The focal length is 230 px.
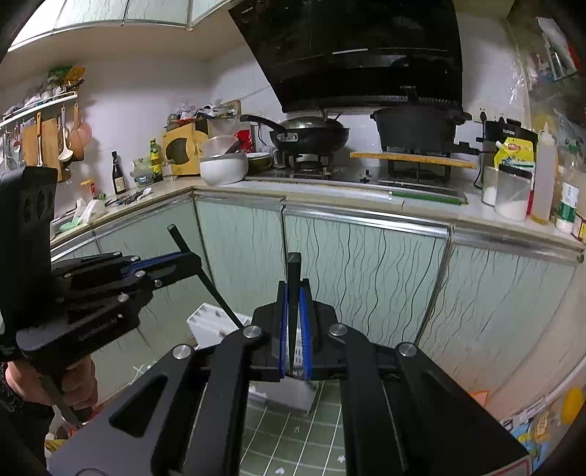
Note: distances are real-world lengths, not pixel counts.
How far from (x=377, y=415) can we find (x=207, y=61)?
1923 mm

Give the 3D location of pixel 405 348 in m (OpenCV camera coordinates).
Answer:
(0.041, 0.041, 0.066)

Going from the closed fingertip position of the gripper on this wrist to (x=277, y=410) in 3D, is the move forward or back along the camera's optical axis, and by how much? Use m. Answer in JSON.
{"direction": "forward", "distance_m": 0.219}

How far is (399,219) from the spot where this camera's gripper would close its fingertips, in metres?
0.418

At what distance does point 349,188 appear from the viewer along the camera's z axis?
579 millimetres

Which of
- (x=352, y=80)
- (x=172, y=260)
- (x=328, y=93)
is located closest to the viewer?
(x=172, y=260)

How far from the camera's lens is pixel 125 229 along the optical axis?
640 millimetres

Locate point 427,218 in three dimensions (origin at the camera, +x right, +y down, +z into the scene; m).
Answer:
(0.297, -0.034, 0.424)

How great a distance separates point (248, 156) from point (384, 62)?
2.294ft

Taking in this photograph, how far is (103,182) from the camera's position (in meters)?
0.903

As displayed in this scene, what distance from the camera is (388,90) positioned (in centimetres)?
74.9

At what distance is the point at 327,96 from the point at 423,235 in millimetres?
815

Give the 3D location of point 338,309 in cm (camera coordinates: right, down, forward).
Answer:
(14.9, 23.2, 66.0)

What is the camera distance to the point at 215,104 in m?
1.010

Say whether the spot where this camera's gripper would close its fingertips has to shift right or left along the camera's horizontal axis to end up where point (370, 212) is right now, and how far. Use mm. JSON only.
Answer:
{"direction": "right", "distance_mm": 184}

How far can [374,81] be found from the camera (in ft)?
2.417

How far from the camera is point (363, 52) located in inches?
24.62

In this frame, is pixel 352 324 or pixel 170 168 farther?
pixel 170 168

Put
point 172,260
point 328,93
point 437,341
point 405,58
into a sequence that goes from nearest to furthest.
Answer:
point 172,260 → point 437,341 → point 405,58 → point 328,93

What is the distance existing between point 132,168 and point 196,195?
61.3 centimetres

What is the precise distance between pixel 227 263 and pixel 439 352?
83.8cm

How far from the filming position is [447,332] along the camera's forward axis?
0.456 metres

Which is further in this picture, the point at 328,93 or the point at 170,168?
the point at 170,168

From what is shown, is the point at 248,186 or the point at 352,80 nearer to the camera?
the point at 248,186

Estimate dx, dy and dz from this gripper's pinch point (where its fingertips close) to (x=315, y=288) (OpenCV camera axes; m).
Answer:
(0.075, 0.131, 0.553)

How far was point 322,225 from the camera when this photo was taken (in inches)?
23.12

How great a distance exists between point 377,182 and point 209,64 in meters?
1.559
